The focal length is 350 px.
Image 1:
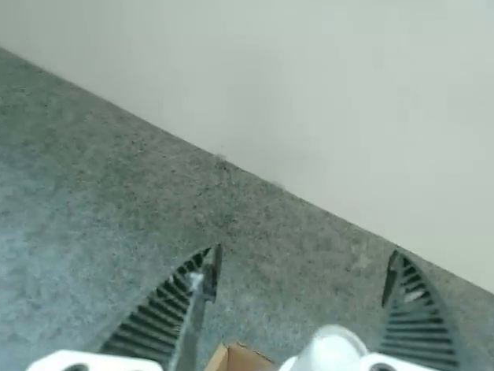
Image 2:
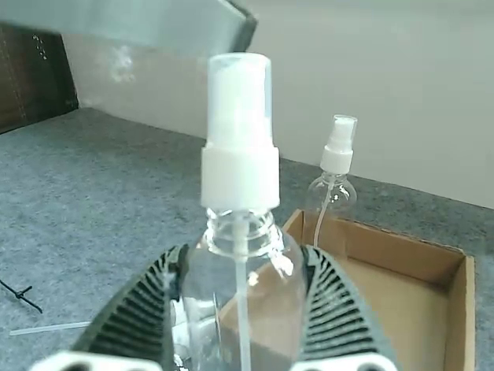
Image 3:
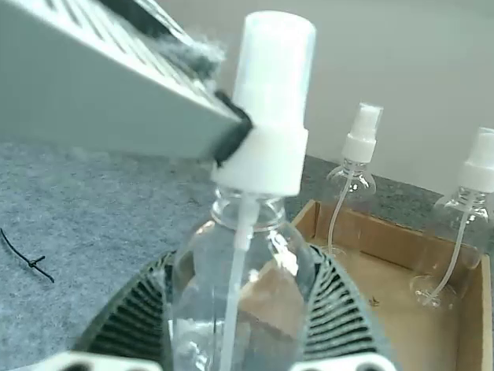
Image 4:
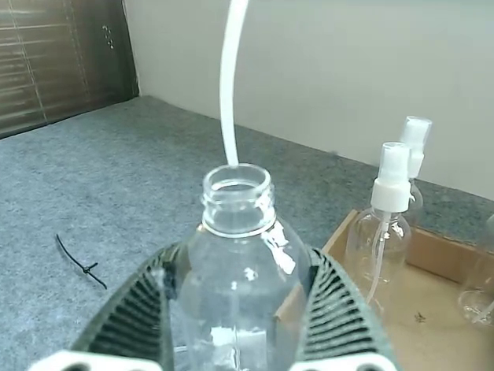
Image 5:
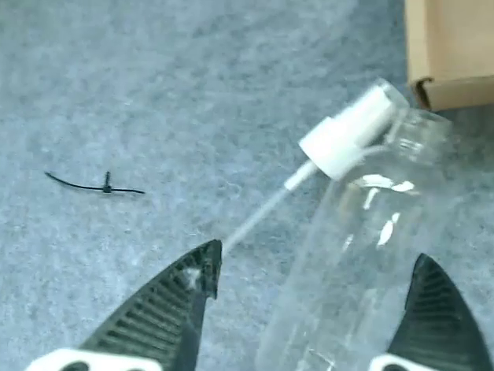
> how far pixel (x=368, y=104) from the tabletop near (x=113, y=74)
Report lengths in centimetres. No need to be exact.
About 18 cm.
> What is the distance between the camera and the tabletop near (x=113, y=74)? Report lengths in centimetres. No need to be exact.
Its depth is about 24 cm.
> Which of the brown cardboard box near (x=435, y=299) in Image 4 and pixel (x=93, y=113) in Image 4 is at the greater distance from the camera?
I think pixel (x=93, y=113) in Image 4.
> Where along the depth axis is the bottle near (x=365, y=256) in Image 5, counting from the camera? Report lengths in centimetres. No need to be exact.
About 15 cm.
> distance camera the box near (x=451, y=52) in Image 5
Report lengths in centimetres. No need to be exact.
Looks like 13 cm.
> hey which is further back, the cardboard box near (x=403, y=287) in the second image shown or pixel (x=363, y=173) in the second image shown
Pixel (x=363, y=173) in the second image shown is further away.
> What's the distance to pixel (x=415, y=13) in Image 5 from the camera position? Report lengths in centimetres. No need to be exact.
I'd estimate 11 cm.
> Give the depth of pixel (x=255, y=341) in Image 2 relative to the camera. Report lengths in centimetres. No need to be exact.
Around 10 cm.
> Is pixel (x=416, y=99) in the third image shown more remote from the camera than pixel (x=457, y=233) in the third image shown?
yes
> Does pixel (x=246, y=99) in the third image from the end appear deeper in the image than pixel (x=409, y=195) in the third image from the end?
no
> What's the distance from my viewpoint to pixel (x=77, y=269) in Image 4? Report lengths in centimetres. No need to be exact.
34 cm or so.
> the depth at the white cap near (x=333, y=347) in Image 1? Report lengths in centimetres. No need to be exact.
Roughly 10 cm from the viewpoint.
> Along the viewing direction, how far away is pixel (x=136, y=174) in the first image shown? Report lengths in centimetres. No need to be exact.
Maybe 33 cm.
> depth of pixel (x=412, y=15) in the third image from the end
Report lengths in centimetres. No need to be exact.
About 38 cm from the camera.
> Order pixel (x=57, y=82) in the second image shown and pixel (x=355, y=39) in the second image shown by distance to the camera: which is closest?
Closer: pixel (x=355, y=39) in the second image shown
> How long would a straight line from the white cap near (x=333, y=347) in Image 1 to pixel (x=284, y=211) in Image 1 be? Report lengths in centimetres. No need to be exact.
I'd say 22 cm.
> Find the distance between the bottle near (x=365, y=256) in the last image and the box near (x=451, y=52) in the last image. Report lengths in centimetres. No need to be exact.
About 9 cm apart.
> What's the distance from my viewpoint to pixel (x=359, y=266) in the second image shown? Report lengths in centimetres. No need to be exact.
Around 33 cm.
